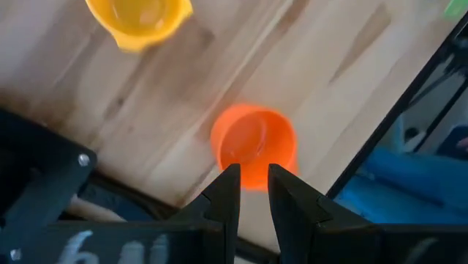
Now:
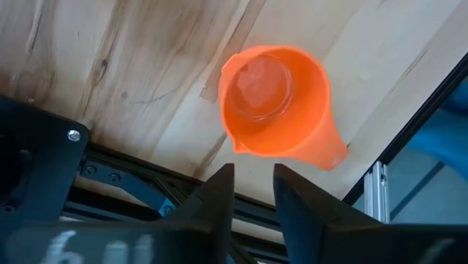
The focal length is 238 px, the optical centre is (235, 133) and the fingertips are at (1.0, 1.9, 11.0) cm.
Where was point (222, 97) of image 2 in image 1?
[221, 139]
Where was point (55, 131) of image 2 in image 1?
[68, 155]
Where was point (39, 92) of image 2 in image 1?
[54, 119]
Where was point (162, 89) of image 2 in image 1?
[163, 128]
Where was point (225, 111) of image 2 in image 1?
[220, 150]
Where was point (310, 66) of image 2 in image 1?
[283, 124]
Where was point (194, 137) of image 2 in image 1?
[183, 170]
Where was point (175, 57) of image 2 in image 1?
[179, 104]
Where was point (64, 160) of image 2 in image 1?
[68, 181]
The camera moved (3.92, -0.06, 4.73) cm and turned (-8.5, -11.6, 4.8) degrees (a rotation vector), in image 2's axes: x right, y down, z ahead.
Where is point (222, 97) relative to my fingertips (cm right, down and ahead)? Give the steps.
Match in image 1: (221, 139)
Lens distortion: small
Without the rotation = (221, 139) rotated by (8.5, 11.6, -4.8) degrees = (269, 102)
Shift in x = 269 - 222 = 47 px
Pixels from centre = 269 - 235 = 34 px
Depth = (focal length * move right - pixels from centre * move ahead) / shift = (238 * 3.92 - 34 * 4.73) / 47 = (932.96 - 160.82) / 47 = 772.14 / 47 = 16.4 cm
Right of the camera = (x - centre x) * depth / focal length = (222 - 235) * 16.4 / 238 = -0.9 cm
Down from the camera = (y - centre y) * depth / focal length = (97 - 133) * 16.4 / 238 = -2.5 cm
Offset = (right, down, depth) - fingertips = (-0.9, -2.5, 16.4) - (1.0, 1.9, 11.0) = (-1.9, -4.4, 5.4) cm
Between the fingers? no
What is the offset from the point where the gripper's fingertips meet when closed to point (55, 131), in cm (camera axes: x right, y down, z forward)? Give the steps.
Match in image 1: (68, 155)
Lens distortion: small
Without the rotation = (68, 155) rotated by (8.5, 11.6, -4.8) degrees = (133, 130)
Shift in x = 133 - 55 = 78 px
Pixels from centre = 133 - 235 = -102 px
Depth = (focal length * move right - pixels from centre * move ahead) / shift = (238 * 3.92 - (-102) * 4.73) / 78 = (932.96 - (-482.46)) / 78 = 1415.42 / 78 = 18.1 cm
Right of the camera ~ -13.9 cm
Down from the camera ~ -0.2 cm
Offset = (right, down, depth) - fingertips = (-13.9, -0.2, 18.1) - (1.0, 1.9, 11.0) = (-14.9, -2.1, 7.1) cm
Between the fingers? no
